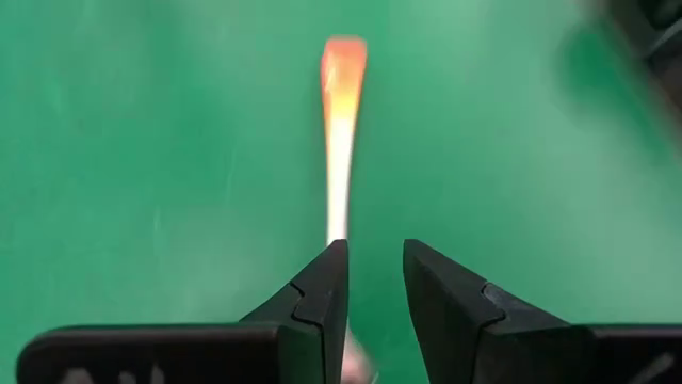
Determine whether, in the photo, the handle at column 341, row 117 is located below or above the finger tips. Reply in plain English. In the photo, the handle at column 341, row 117 is above the finger tips.
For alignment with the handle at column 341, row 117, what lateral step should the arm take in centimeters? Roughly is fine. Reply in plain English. The left/right gap between the gripper fingers and the handle at column 341, row 117 measures 1 centimeter left.
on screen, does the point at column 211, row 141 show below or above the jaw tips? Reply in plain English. In the picture, the point at column 211, row 141 is above the jaw tips.
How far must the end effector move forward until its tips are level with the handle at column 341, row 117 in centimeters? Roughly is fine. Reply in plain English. Along the tool axis, the handle at column 341, row 117 sits beyond the tool tip by 6 centimeters.
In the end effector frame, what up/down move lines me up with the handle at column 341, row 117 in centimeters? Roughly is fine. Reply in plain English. The gripper's vertical error to the handle at column 341, row 117, expressed in its own frame, is 3 centimeters up.
